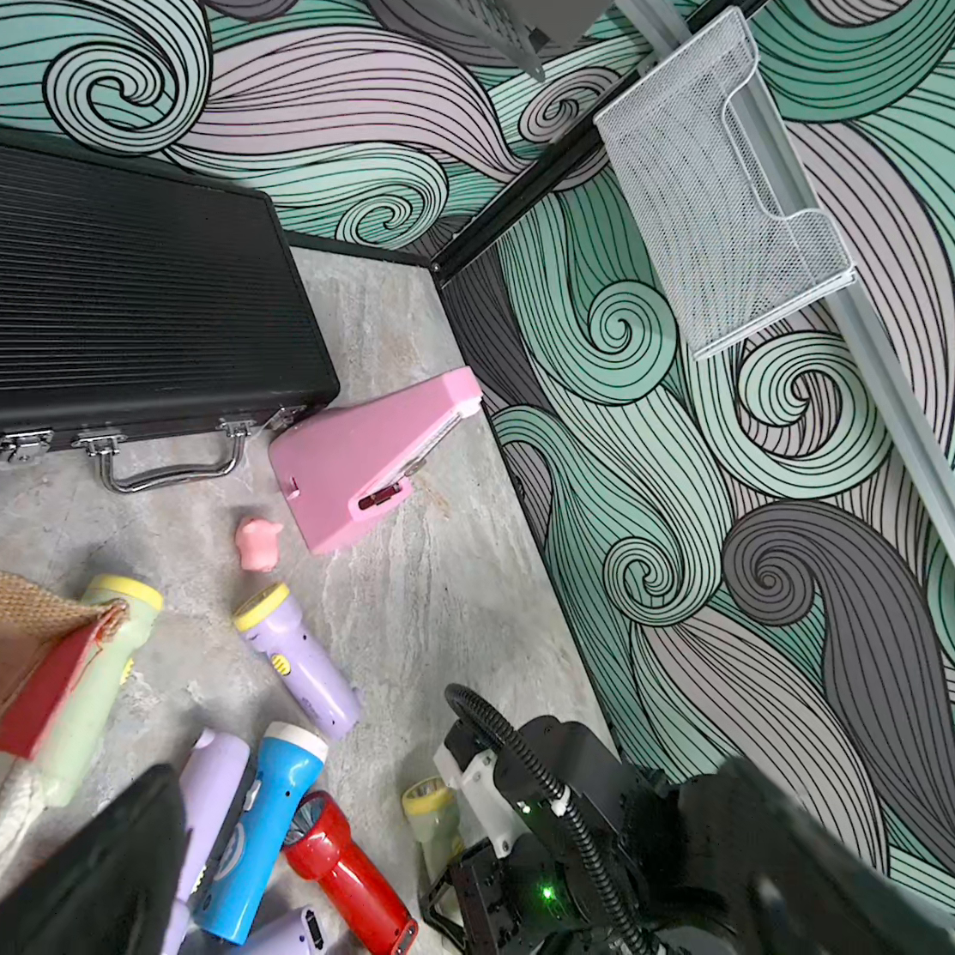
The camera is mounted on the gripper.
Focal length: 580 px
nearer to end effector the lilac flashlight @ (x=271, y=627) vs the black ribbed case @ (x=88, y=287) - The lilac flashlight.
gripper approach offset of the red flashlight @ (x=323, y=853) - 17.7 centimetres.
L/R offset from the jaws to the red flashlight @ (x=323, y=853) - 8.6 centimetres to the left.
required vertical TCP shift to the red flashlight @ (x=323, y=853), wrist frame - 32.5 centimetres down.
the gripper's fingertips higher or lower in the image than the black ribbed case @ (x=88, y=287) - Lower.
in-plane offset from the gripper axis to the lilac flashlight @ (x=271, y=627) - 13.1 centimetres to the left, then 21.9 centimetres down.
